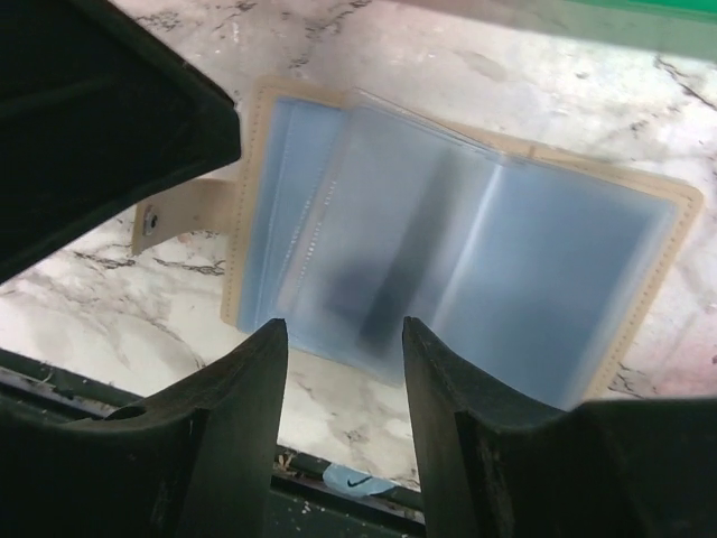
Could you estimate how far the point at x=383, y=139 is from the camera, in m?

About 0.160 meters.

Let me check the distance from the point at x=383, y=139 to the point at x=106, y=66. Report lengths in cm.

About 10.0 centimeters.

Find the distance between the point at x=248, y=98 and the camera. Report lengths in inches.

About 6.5 inches.

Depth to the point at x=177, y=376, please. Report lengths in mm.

About 212 millimeters.

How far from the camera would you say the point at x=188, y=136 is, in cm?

About 9.5 centimeters.

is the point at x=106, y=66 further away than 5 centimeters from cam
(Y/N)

Y.

